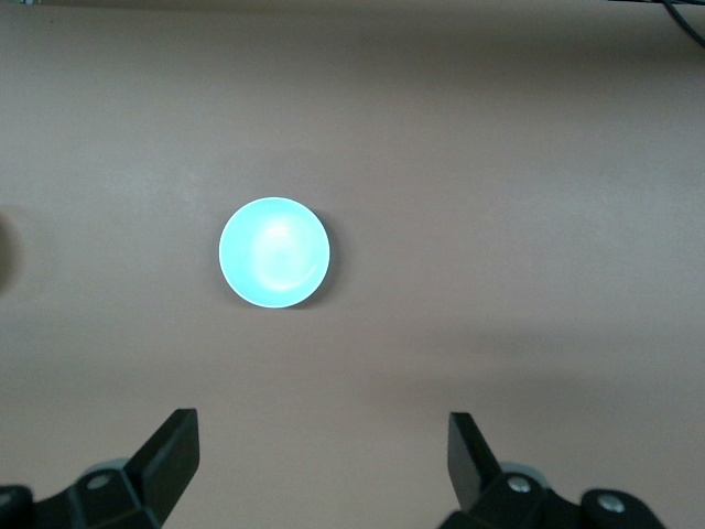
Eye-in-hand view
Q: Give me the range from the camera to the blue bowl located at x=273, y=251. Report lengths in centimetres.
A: 49.6 centimetres
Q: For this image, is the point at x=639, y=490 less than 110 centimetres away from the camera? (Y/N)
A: Y
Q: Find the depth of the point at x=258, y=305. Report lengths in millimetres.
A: 483 millimetres
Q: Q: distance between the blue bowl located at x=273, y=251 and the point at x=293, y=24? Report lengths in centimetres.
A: 26.7 centimetres
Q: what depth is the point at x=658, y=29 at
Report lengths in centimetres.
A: 49.2 centimetres
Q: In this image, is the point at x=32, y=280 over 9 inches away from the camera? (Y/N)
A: Y
